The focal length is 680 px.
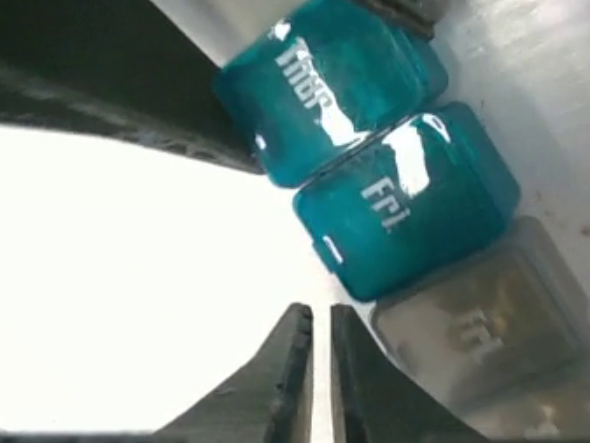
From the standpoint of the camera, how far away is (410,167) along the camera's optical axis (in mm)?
130

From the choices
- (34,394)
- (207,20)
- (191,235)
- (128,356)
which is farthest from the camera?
(34,394)

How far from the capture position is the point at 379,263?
0.138 m

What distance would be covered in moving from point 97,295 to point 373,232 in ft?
0.350

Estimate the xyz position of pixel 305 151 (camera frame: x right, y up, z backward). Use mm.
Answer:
(2, 14, -137)

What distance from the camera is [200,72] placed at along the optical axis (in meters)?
0.148

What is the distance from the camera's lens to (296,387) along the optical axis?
0.104m

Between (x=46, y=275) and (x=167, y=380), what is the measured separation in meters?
0.050

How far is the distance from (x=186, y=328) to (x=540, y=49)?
0.121 meters

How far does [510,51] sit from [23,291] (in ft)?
0.540

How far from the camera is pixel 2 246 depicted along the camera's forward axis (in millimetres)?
218

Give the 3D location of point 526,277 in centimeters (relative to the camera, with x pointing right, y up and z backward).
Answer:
(4.4, -1.1, -12.8)

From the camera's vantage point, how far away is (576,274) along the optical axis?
0.478ft

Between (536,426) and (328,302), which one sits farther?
(328,302)

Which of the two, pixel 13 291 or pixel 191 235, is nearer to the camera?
pixel 191 235

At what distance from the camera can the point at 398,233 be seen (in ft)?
0.442

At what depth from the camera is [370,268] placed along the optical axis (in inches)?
5.47

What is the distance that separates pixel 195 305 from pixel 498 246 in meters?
0.095

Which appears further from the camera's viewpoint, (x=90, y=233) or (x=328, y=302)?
(x=90, y=233)

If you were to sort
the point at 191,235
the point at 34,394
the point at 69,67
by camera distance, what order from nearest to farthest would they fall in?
1. the point at 69,67
2. the point at 191,235
3. the point at 34,394

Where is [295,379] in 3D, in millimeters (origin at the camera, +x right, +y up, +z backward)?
(0, -24, -103)

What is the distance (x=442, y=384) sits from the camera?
0.456 ft
